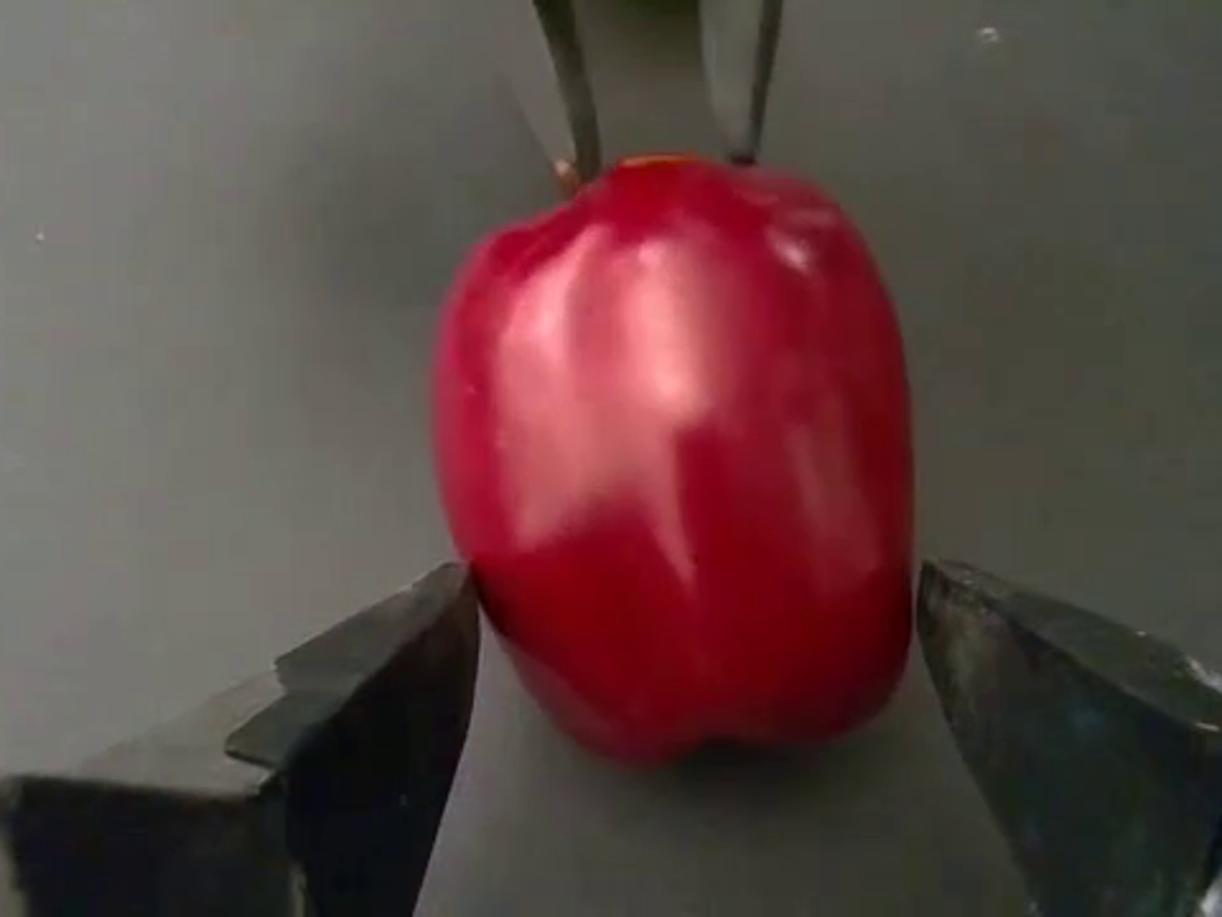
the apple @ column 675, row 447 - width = 2.6 in
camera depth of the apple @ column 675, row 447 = 3.8 in
